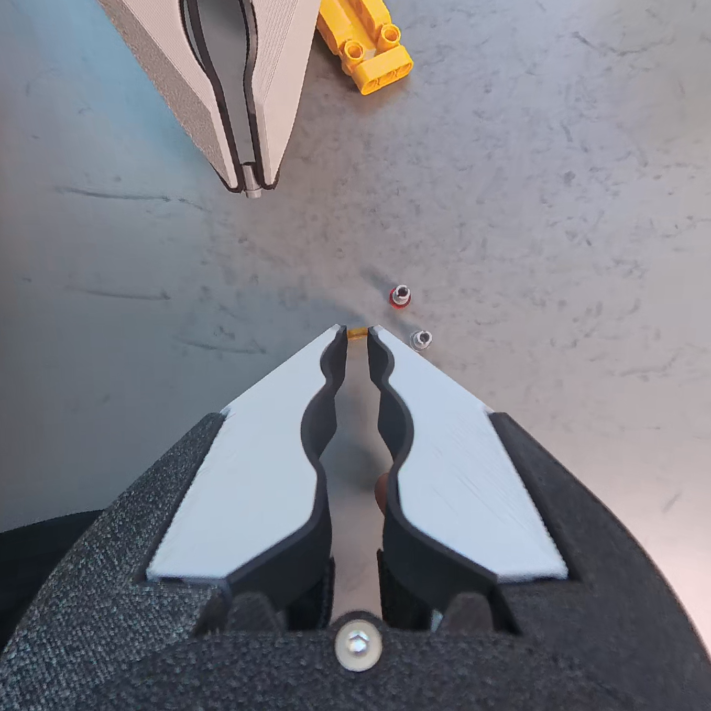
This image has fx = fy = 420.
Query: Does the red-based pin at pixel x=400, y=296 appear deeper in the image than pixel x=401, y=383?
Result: Yes.
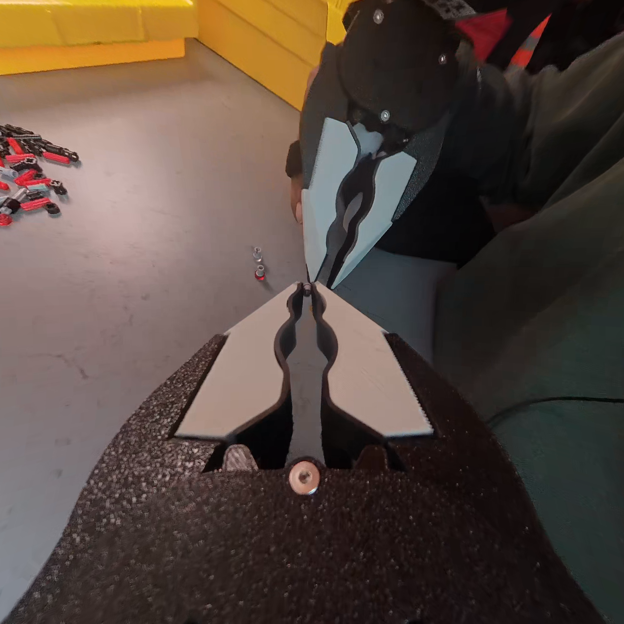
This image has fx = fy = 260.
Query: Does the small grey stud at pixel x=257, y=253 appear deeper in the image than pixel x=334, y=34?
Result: No.
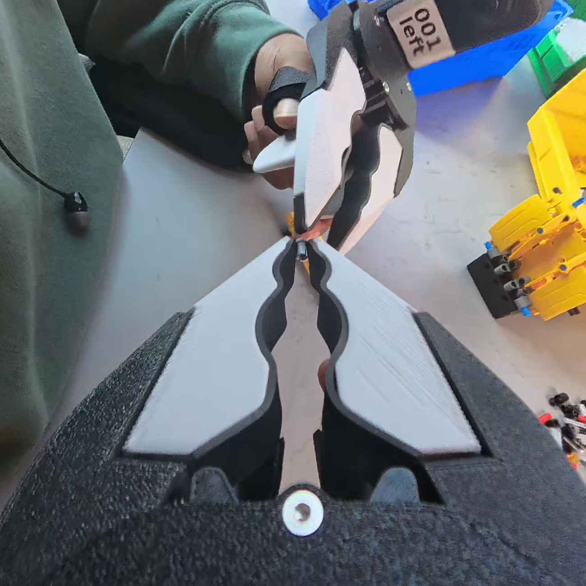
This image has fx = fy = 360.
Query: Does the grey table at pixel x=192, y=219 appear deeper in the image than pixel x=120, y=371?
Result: Yes.
